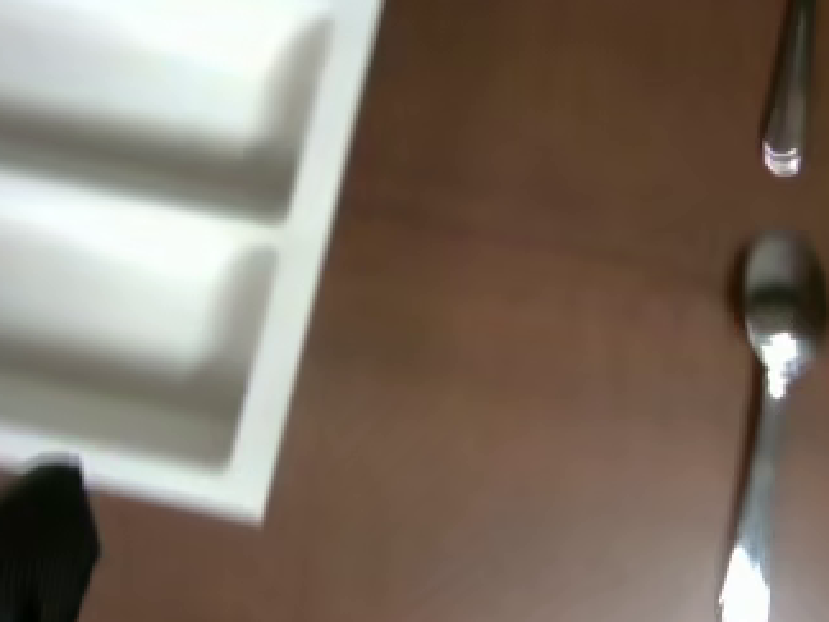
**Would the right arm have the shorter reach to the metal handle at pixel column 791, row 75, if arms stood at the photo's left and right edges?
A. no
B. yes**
B. yes

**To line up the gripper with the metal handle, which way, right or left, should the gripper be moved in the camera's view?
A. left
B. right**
B. right

